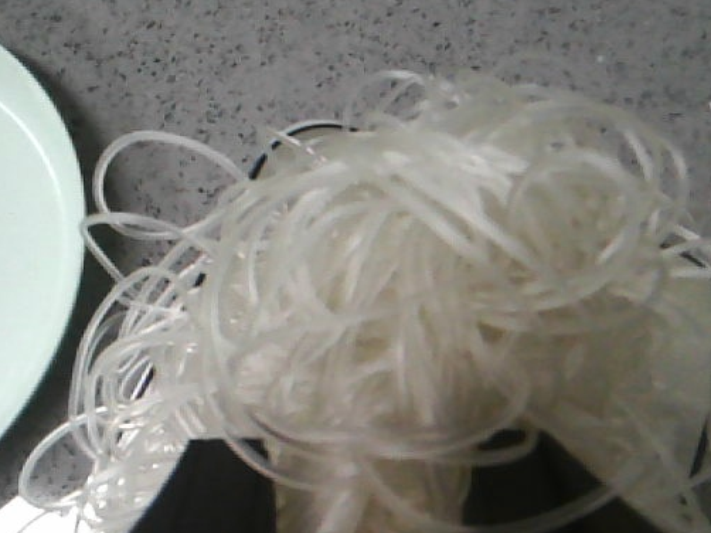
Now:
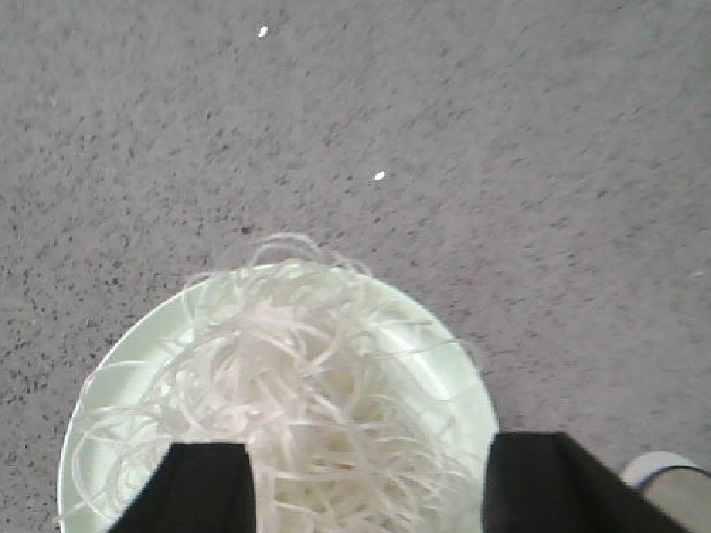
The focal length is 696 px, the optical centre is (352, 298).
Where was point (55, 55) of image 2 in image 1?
out of view
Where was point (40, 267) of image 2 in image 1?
out of view
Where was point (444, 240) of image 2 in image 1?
out of view
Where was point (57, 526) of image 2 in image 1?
out of view
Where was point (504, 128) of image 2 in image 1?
out of view
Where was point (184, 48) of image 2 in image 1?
out of view
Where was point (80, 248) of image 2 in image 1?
out of view
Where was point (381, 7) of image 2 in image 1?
out of view
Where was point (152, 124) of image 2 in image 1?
out of view
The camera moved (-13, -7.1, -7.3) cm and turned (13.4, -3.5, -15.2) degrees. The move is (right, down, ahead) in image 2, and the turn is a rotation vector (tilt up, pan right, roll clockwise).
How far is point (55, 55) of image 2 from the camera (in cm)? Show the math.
Match in image 1: out of view, so can't triangulate
Depth by eye ≈ 41.5 cm
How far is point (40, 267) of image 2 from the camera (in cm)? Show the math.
Match in image 1: out of view, so can't triangulate
Depth by eye ≈ 34.7 cm
